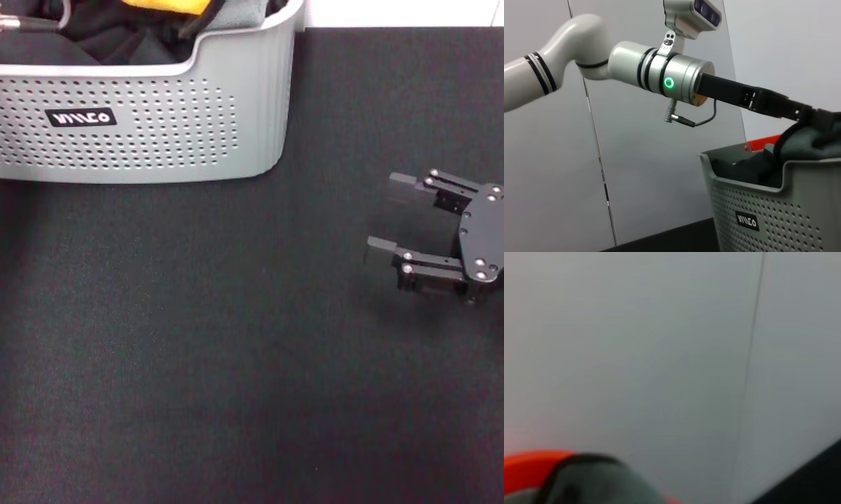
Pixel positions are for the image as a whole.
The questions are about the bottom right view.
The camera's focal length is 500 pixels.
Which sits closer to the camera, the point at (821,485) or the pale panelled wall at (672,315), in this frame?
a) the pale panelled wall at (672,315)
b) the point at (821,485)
a

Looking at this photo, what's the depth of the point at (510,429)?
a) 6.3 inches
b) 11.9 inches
b

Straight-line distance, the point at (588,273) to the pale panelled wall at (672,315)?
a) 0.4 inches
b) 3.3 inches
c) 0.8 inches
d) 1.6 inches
b

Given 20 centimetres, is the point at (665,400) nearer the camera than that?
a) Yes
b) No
b

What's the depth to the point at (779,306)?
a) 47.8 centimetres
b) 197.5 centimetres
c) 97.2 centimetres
a

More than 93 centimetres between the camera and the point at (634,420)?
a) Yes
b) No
b

